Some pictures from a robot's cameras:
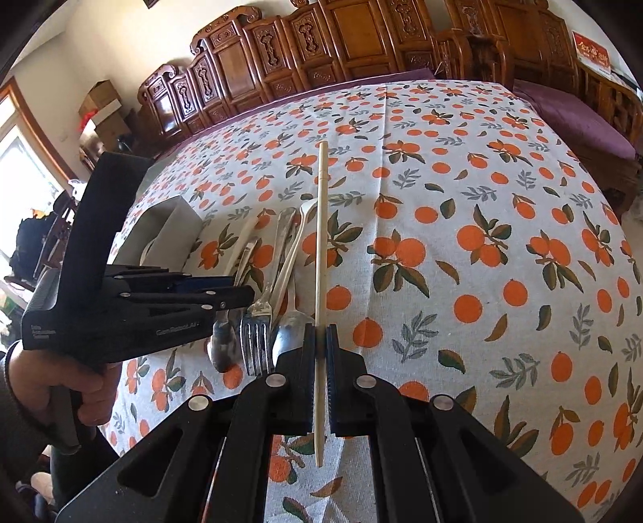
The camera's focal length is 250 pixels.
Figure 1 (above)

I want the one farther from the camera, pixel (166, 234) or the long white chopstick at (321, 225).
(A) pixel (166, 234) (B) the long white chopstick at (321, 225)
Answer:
A
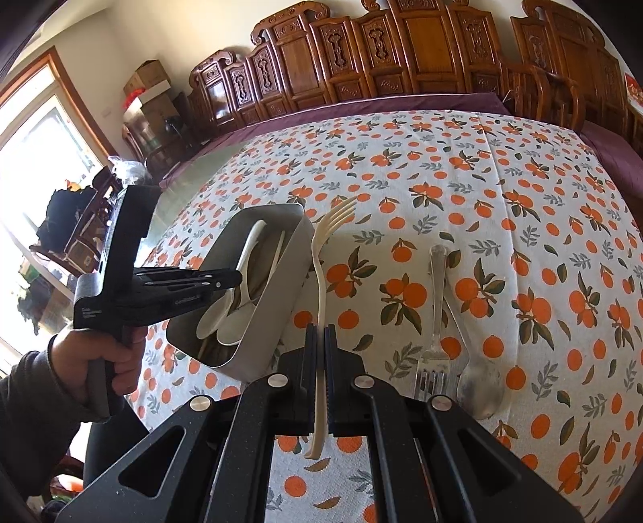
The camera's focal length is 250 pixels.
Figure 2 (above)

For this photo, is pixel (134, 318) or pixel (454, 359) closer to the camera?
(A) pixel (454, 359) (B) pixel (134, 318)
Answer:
B
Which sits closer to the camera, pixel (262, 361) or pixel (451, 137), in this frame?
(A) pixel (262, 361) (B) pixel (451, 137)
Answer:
A
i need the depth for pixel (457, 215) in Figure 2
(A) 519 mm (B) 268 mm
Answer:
B
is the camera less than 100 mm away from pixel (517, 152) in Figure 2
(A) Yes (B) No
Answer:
B
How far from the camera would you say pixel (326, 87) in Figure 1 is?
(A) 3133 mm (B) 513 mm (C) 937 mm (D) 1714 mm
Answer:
C
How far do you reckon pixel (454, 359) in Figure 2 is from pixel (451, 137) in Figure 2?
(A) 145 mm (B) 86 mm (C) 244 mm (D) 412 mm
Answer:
D
